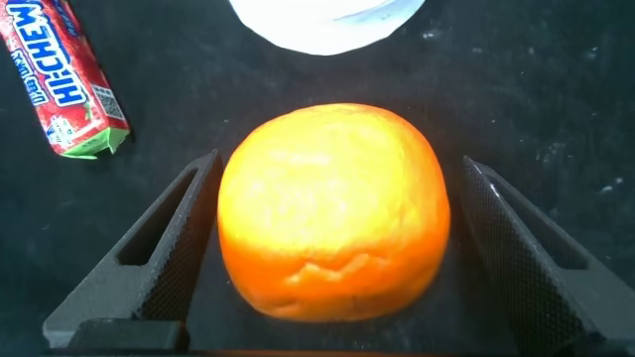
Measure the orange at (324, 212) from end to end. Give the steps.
True size ≈ 6.1 cm
Edge pixels: (217, 212), (448, 212)
Size in pixels = 448 - 217 = 231 px
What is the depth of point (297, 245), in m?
0.073
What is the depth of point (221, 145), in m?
0.147
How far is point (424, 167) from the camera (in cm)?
8.0
